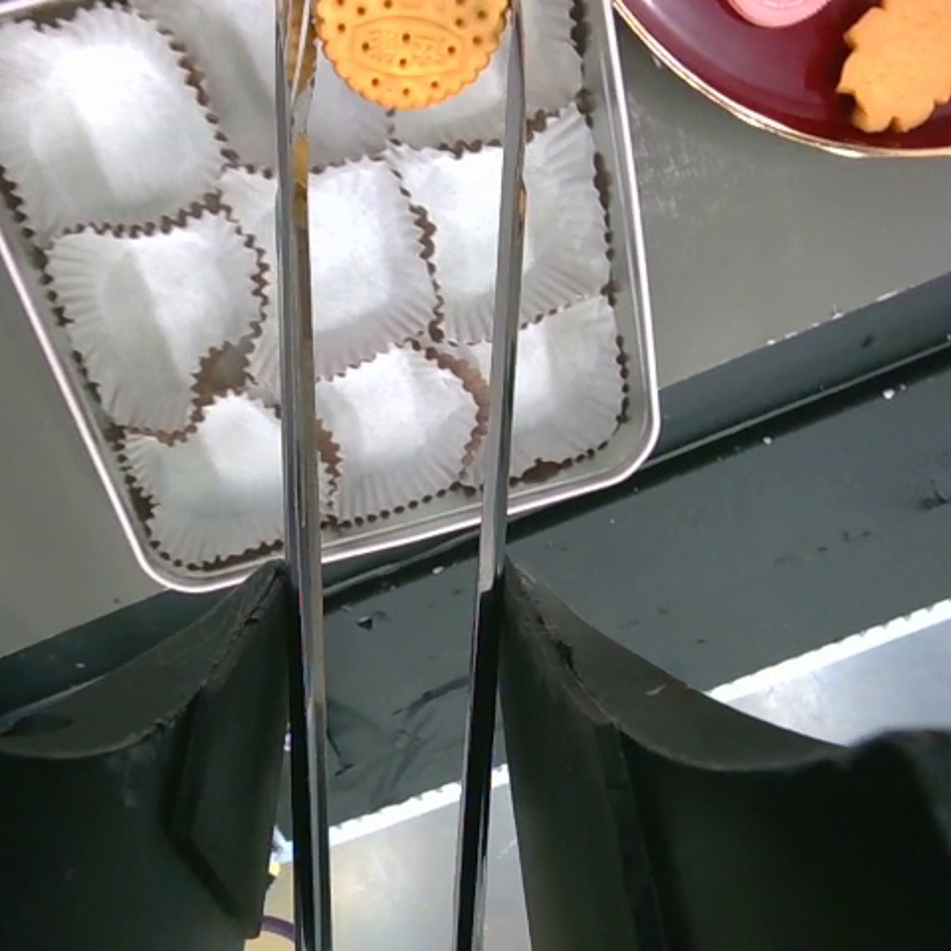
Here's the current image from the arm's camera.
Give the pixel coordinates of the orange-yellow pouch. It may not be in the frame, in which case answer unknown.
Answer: unknown
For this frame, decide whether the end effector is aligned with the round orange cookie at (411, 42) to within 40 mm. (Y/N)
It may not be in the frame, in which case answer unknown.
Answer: N.
